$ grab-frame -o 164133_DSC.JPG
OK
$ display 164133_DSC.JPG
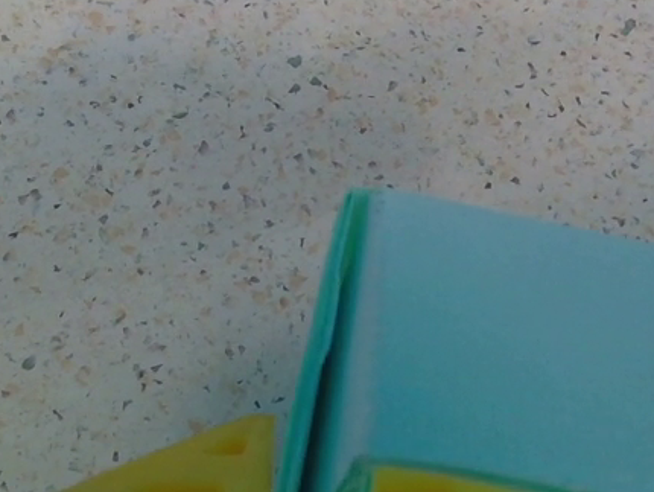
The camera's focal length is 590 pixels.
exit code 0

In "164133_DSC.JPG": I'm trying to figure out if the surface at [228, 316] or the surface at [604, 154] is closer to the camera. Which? The surface at [228, 316] is closer.
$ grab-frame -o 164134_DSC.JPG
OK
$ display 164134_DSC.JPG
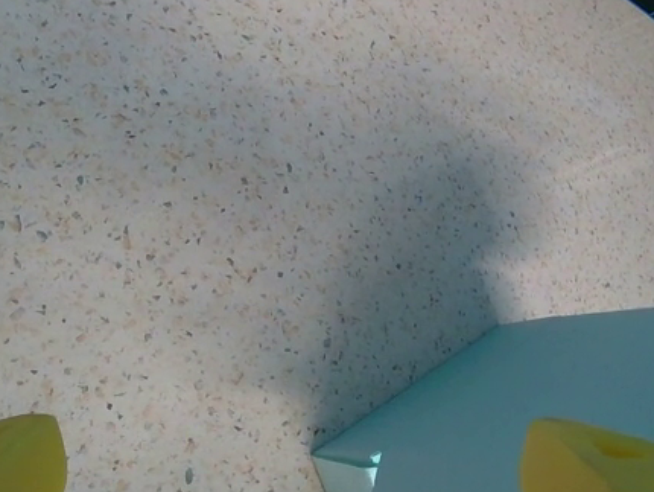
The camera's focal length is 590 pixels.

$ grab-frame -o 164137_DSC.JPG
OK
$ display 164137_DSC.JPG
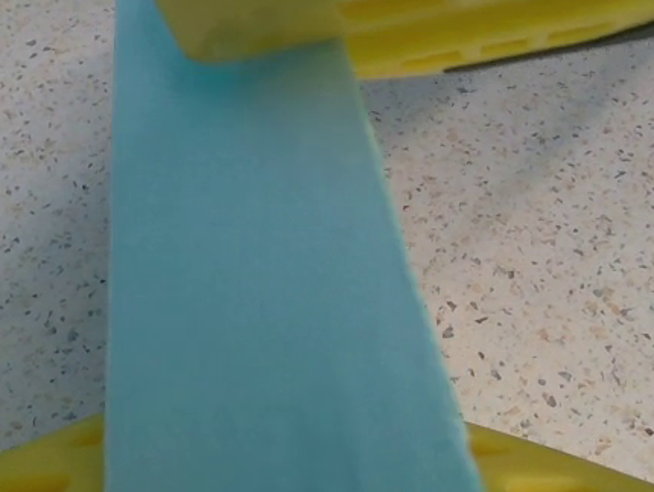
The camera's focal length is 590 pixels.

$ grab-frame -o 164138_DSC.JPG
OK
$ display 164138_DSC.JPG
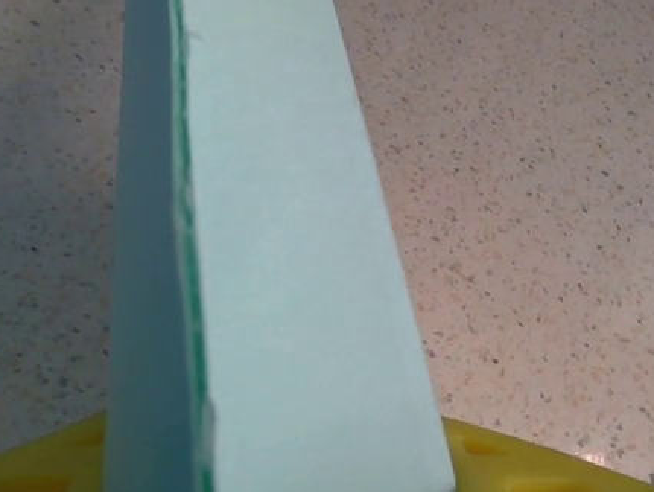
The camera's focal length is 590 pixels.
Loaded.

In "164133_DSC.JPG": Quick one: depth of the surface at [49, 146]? 15.6 centimetres, roughly.
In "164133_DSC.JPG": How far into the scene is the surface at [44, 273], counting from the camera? The surface at [44, 273] sits about 14.8 centimetres away.
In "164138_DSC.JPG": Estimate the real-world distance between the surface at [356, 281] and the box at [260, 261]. Best guess: 1.3 centimetres.
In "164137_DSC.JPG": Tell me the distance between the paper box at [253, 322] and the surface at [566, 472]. That's roughly 4.2 centimetres.
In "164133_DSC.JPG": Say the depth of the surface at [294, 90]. Roughly 17.1 centimetres from the viewpoint.
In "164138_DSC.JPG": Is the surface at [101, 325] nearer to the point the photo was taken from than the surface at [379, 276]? No
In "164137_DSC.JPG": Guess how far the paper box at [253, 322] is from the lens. Maybe 6.6 centimetres.
